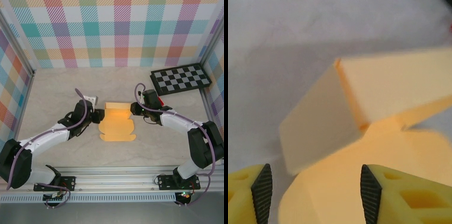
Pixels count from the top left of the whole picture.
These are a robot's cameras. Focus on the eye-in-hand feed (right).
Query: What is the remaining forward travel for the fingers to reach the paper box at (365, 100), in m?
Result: 0.042 m
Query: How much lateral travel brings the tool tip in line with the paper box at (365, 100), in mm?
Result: right: 27 mm
